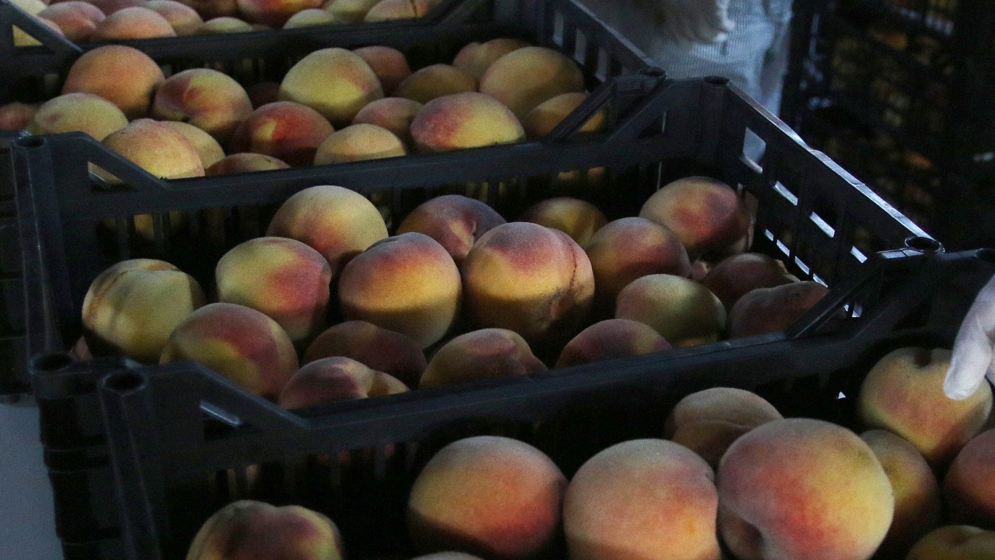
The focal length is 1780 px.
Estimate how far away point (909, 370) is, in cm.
85.9
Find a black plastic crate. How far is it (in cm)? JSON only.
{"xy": [501, 176], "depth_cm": 106.1}
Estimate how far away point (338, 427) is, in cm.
79.5
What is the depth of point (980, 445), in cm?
83.8
